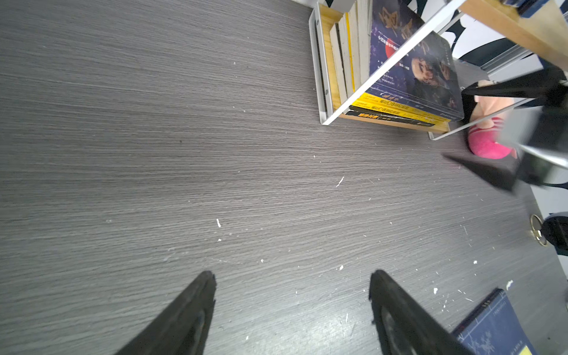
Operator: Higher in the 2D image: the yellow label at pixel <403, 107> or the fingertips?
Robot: The yellow label at pixel <403, 107>.
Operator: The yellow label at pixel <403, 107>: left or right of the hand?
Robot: Right.
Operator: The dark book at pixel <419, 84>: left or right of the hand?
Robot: Right.
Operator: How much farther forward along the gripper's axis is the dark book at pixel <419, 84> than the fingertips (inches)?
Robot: 10.5 inches.
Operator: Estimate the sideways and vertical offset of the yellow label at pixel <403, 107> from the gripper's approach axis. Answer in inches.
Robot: 7.0 inches right and 1.2 inches up.
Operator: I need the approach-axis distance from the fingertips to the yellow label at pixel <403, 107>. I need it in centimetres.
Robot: 25.3 centimetres.
